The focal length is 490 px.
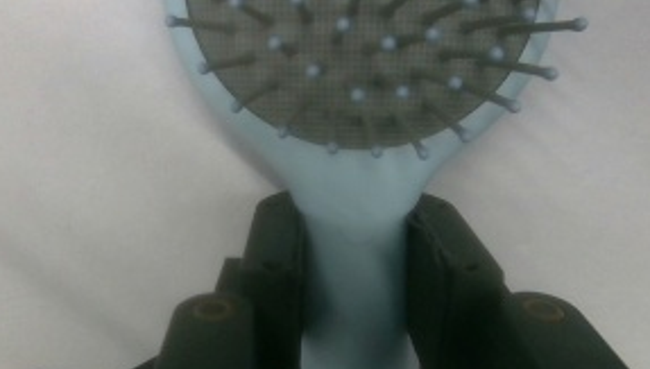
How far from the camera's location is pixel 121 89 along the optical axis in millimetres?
101

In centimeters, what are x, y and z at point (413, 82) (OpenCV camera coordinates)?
(1.5, -1.7, 8.3)

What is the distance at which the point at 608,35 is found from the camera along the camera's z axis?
0.103 metres

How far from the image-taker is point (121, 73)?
101mm

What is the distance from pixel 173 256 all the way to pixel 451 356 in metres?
0.062

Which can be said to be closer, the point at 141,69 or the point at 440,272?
the point at 440,272

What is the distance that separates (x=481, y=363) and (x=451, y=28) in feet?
0.176

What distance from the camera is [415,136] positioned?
8.4cm

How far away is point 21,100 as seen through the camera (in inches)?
3.96

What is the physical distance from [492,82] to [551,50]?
29 millimetres

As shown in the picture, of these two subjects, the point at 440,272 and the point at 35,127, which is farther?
the point at 35,127

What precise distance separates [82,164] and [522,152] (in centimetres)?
9.3

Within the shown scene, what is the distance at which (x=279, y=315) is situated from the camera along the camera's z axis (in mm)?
73

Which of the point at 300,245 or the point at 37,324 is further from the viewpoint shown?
the point at 37,324

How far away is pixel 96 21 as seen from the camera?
0.099 m

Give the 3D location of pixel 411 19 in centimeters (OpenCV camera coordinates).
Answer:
(1.4, -2.7, 8.1)

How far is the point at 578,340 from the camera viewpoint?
0.211 feet

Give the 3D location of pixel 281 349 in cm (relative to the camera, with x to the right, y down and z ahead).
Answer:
(-0.7, 2.5, 7.5)

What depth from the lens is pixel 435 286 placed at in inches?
3.04

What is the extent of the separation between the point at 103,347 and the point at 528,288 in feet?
0.315
